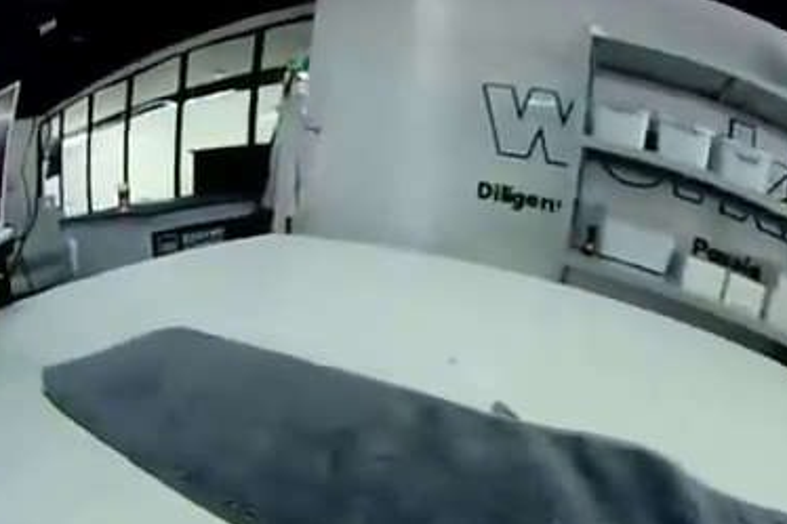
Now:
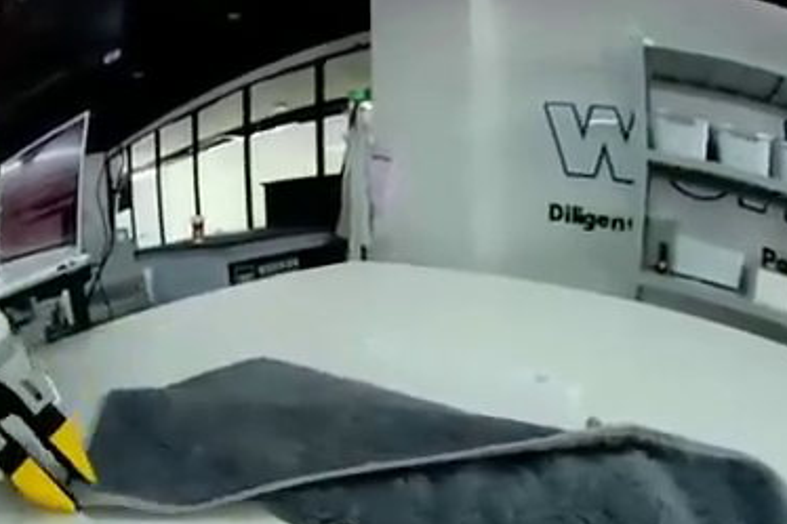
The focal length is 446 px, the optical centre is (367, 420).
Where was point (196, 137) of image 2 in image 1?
[130, 103]
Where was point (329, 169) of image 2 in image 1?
[259, 138]
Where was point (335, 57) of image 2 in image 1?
[276, 27]
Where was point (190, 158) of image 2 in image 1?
[122, 124]
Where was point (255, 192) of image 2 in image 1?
[184, 160]
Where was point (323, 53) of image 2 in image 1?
[264, 22]
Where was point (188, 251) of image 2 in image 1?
[113, 220]
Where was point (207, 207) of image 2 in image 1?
[135, 174]
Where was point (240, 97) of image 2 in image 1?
[178, 63]
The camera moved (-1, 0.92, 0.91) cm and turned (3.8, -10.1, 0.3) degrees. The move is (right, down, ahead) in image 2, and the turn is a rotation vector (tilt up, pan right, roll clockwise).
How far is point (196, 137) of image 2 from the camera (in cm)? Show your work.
Match in image 1: (130, 103)
Lens distortion: too large to triangulate
Depth by eye ≈ 414.6 cm
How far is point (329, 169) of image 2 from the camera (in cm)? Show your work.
Match in image 1: (259, 138)
Lens distortion: too large to triangulate
Depth by eye ≈ 345.1 cm
